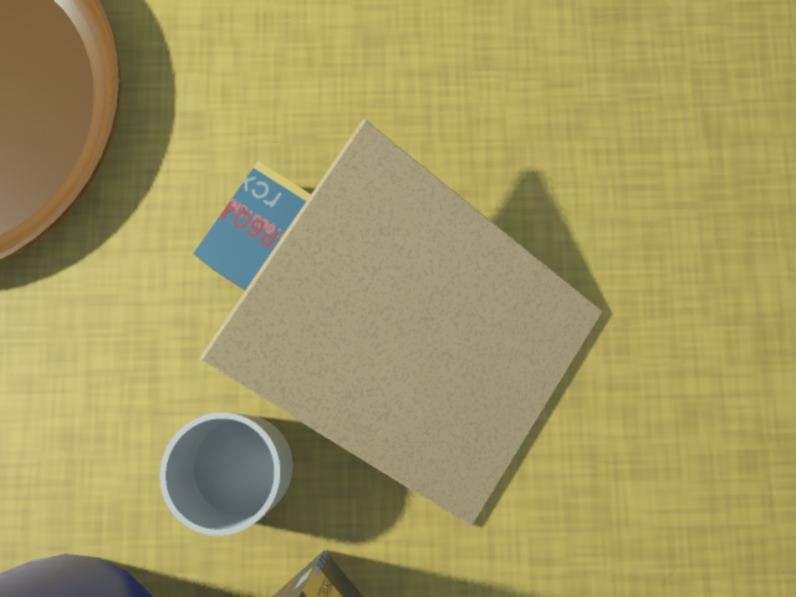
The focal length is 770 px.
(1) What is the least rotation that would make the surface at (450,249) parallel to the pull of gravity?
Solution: 66 deg
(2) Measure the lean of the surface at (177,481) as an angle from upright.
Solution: 1 deg
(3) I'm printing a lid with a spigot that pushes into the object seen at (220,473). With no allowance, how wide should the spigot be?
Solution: 4.4 centimeters
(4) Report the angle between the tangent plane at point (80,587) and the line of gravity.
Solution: 0 deg
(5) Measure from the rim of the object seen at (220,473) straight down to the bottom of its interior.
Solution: 4.2 centimeters
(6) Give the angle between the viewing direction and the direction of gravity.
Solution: 9 deg
